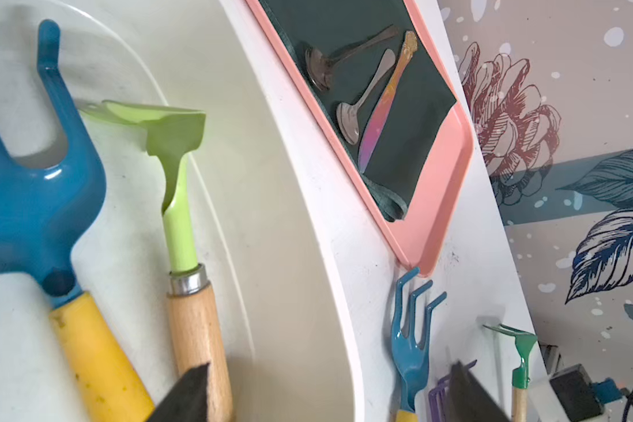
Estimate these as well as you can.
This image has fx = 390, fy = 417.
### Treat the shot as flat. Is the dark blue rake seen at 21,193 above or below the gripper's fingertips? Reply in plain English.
In the shot, the dark blue rake seen at 21,193 is above the gripper's fingertips.

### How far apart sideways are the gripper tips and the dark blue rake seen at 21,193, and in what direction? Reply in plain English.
The lateral offset of the dark blue rake seen at 21,193 from the gripper fingertips is 13.1 centimetres left.

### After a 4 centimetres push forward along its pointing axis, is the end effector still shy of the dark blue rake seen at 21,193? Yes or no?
Yes

